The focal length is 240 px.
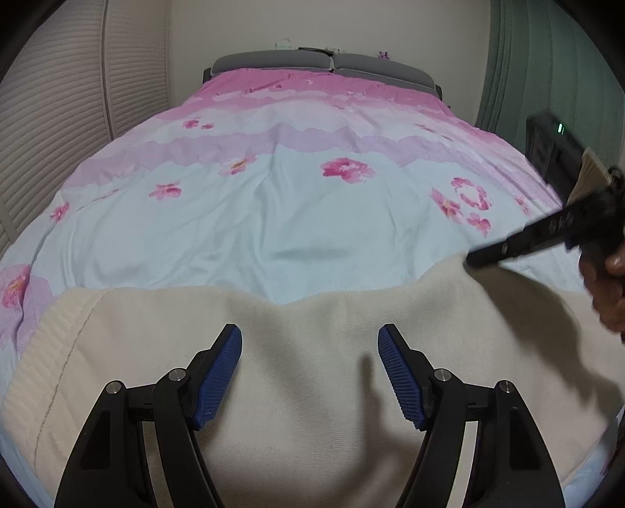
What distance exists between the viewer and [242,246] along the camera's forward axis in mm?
211

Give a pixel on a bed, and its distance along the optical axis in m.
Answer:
[297, 219], 0.231 m

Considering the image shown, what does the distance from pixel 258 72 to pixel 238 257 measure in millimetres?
1443

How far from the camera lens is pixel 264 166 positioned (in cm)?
30.8

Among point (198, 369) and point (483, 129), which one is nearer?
point (198, 369)

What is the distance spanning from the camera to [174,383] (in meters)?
0.07

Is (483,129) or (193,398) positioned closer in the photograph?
(193,398)

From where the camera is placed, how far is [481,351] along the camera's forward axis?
137 mm

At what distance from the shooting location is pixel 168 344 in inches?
5.00

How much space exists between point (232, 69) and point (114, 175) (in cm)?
154.6

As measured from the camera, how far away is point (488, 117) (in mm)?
1449

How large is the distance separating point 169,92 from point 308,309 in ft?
7.80

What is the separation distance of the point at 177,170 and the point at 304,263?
0.923 ft

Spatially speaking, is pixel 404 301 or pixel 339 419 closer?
pixel 339 419

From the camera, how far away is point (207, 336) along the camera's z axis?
0.448ft

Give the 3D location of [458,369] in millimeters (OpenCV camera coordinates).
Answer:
(102, 71, 131)

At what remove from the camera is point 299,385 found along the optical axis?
12.4cm

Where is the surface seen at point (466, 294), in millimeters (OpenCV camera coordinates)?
(127, 23, 162)
